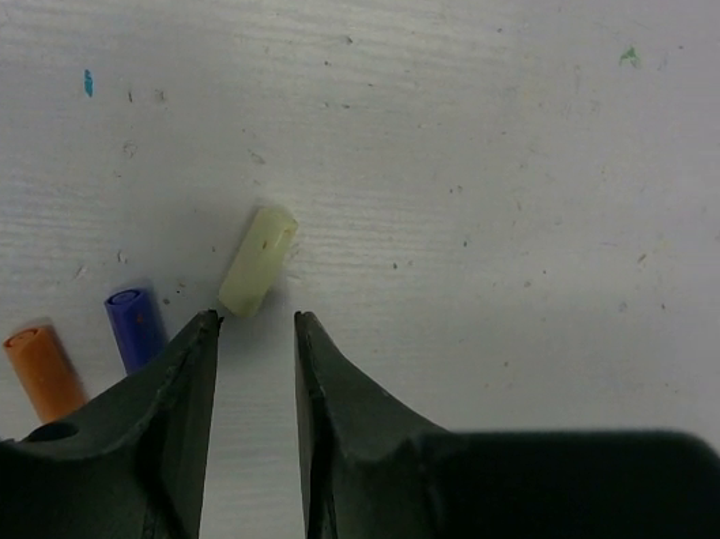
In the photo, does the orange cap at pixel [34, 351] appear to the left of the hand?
Yes

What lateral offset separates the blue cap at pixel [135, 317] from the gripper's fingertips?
Looks like 35 mm to the left.

